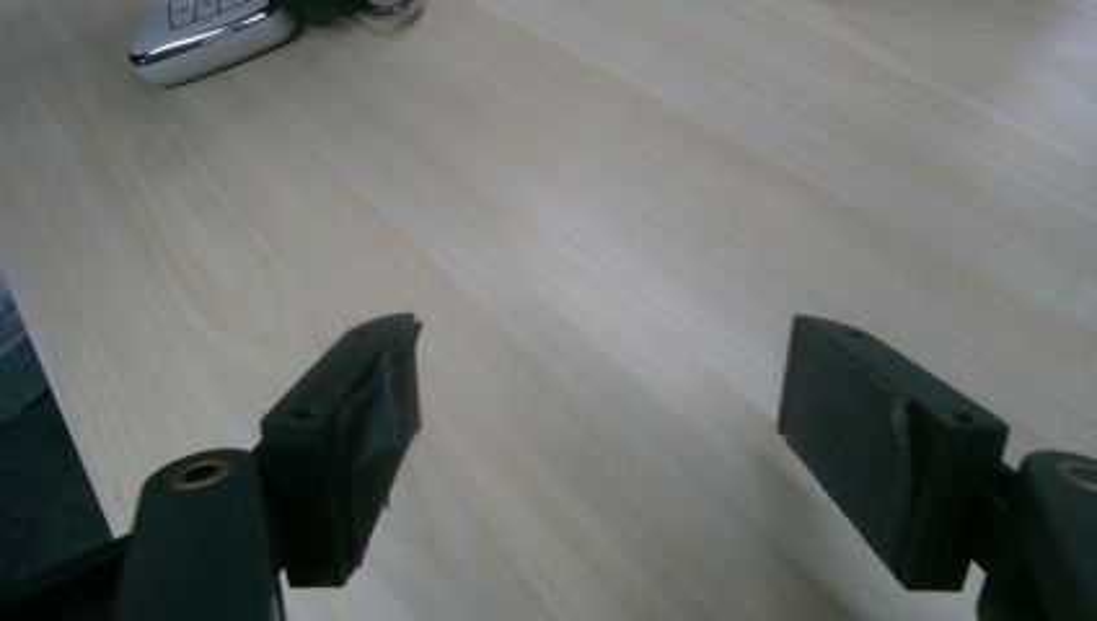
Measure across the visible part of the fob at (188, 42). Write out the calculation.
Real size ≈ 5.9 cm
Edges: (133, 42), (280, 42)
Apparent size = 280 - 133 = 147 px
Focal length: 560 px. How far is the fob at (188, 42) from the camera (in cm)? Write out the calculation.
Distance = focal length · real size / apparent size = 560 · 5.9 / 147 = 22.5 cm
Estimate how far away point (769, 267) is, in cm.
14.3
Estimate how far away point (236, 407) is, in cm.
16.1
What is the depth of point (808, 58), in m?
0.17
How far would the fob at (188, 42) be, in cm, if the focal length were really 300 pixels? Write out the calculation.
Distance = focal length · real size / apparent size = 300 · 5.9 / 147 = 12.0 cm
